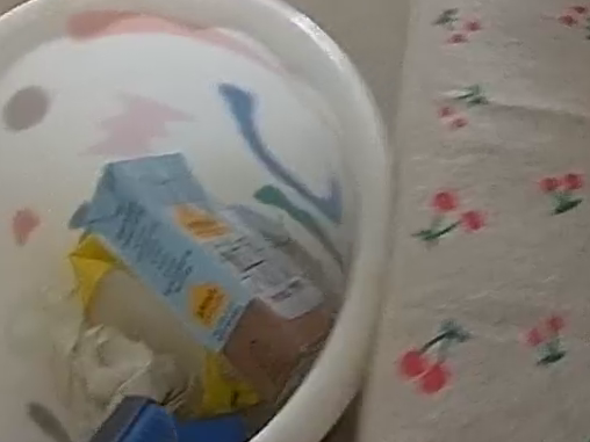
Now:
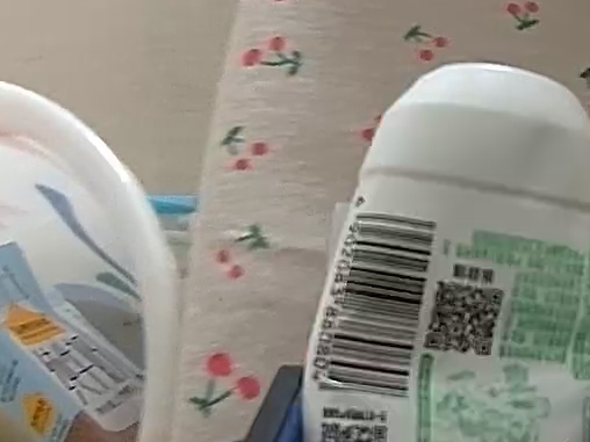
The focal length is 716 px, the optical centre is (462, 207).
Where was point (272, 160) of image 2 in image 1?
[485, 35]
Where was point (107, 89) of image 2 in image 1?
hidden
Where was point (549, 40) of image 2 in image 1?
out of view
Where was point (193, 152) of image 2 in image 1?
hidden
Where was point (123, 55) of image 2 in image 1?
hidden
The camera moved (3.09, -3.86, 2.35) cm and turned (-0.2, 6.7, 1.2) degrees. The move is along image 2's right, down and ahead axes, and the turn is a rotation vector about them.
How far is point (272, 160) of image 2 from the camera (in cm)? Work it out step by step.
Match in image 1: (485, 35)
Lens distortion: small
Without the rotation = (485, 35) rotated by (0.2, -6.7, -1.2) degrees = (397, 32)
Parallax in y = 32 − 160 = -128 px
Pixels from centre = 32 − 207 = -175 px
Depth = (focal length × move down − pixels from centre × move ahead) ÷ parallax = (716 × (-3.86) − (-175) × 2.35) ÷ (-128) = (-2763.76 − (-411.25)) ÷ (-128) = -2352.51 ÷ (-128) = 18.4 cm
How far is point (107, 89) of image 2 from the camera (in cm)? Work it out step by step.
Match in image 1: hidden, so can't triangulate
Depth ≈ 54.0 cm
